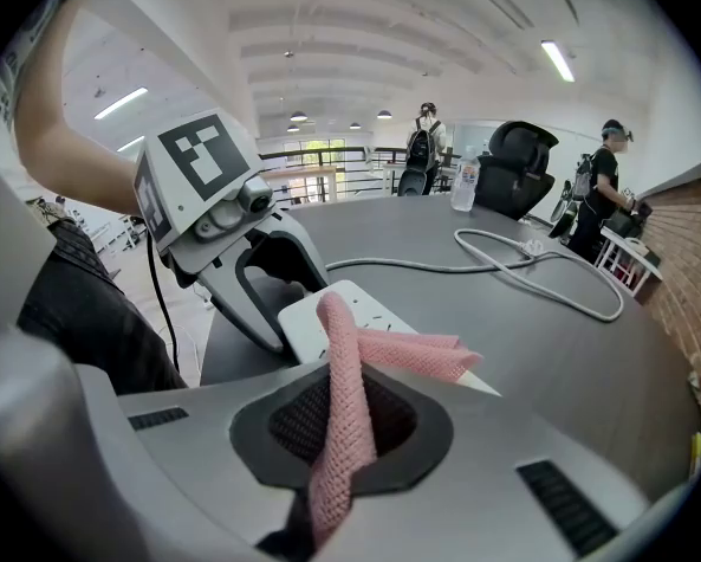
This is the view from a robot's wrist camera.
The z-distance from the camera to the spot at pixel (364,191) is 320 cm.
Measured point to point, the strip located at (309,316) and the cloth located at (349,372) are 8 cm apart.
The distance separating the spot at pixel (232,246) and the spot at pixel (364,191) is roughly 354 cm.
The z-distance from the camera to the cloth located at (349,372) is 9 cm.
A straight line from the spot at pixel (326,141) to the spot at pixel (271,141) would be 157 cm long.
